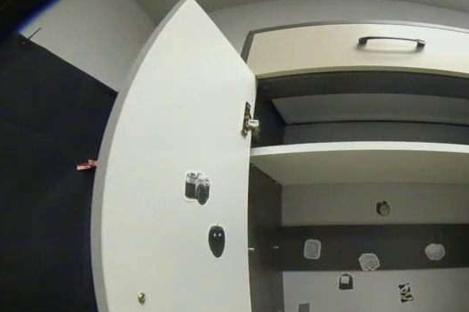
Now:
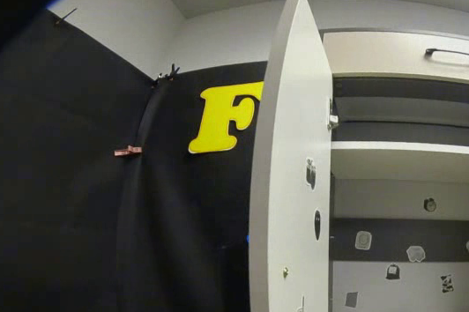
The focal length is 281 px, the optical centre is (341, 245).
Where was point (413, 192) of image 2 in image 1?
[364, 195]
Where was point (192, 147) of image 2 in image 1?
hidden
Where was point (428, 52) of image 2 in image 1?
[363, 41]
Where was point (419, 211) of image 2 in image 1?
[371, 216]
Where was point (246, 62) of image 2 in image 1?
hidden
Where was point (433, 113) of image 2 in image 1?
[380, 109]
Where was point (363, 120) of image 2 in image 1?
[309, 121]
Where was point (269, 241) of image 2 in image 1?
[108, 270]
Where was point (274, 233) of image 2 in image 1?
[117, 260]
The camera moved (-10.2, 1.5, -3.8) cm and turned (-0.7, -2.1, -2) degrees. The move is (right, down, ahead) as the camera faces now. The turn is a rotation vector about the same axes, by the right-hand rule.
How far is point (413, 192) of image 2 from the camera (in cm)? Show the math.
In image 1: (364, 195)
Lens distortion: too large to triangulate
Estimated depth ~ 69.2 cm
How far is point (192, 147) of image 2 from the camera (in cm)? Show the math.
In image 1: hidden, so can't triangulate
Estimated depth ~ 84.5 cm
